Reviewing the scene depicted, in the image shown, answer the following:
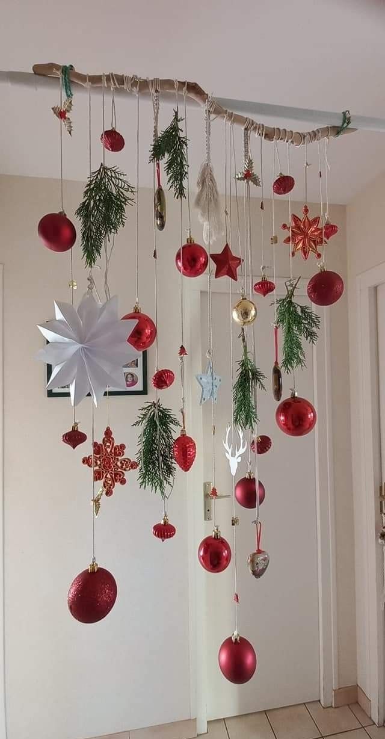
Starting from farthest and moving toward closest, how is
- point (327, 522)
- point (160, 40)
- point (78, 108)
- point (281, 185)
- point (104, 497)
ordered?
point (327, 522) → point (104, 497) → point (78, 108) → point (160, 40) → point (281, 185)

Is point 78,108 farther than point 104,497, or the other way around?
point 104,497

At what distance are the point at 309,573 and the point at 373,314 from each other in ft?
3.99

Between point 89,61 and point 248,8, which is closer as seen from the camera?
point 248,8

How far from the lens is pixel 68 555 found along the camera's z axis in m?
1.67

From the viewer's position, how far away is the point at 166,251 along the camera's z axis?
1.77 metres

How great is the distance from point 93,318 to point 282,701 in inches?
83.1

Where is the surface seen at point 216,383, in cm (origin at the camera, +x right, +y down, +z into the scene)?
(5, 3, 78)

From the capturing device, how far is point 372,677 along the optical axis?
1.81 metres

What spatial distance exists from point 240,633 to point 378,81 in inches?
82.0

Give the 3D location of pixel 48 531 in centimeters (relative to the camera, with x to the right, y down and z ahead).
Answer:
(-57, 65, 166)

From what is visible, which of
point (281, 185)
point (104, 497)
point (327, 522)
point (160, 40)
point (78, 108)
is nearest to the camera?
point (281, 185)

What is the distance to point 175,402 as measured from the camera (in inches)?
69.8

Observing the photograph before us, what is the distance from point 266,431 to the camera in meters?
1.89

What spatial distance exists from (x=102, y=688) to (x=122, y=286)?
1627mm

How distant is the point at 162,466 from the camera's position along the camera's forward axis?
0.61 m

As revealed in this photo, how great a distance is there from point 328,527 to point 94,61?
6.41 feet

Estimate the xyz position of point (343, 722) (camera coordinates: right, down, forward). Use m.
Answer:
(0.66, 1.53, 1.80)

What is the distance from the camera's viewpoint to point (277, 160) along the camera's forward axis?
5.02 feet

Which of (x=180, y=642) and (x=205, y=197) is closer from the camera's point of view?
(x=205, y=197)

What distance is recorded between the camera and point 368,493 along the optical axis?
6.05 ft

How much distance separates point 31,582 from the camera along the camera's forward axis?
1637 mm

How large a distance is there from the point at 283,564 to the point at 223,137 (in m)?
1.77
